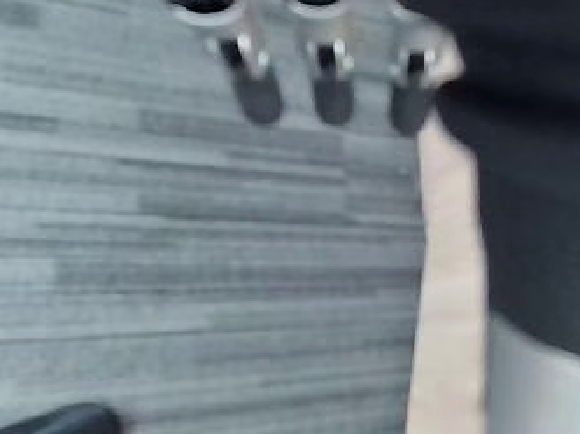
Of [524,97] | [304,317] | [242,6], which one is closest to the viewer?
[524,97]

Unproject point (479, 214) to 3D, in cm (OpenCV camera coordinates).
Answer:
(2.4, -0.1, 6.5)

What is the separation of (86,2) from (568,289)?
27.94 inches

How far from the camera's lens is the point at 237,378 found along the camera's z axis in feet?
2.012

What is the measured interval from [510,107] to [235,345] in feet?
1.951

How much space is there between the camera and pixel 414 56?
13.5 cm

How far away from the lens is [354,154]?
721 mm

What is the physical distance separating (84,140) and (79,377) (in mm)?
247

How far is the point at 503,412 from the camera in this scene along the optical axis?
0.065 meters

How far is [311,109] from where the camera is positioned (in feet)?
2.353

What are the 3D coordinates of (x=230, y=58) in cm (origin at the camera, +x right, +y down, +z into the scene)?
(-1.7, -4.6, 16.2)

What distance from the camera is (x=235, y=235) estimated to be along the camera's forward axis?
65.0cm

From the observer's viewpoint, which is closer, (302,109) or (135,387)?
(135,387)

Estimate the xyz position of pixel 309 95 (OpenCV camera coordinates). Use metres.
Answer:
(0.027, -0.164, 0.719)

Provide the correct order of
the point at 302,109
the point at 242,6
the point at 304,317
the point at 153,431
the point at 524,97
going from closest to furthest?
the point at 524,97 → the point at 242,6 → the point at 153,431 → the point at 304,317 → the point at 302,109

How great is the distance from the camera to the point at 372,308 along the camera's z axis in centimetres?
67.6

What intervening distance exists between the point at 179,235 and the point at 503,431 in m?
0.586

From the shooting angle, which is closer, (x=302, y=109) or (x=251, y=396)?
(x=251, y=396)

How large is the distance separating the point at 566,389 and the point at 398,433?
0.651 meters

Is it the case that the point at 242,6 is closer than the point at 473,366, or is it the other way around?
the point at 242,6

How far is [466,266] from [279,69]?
355mm

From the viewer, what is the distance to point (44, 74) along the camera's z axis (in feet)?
2.084

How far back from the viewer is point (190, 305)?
618mm
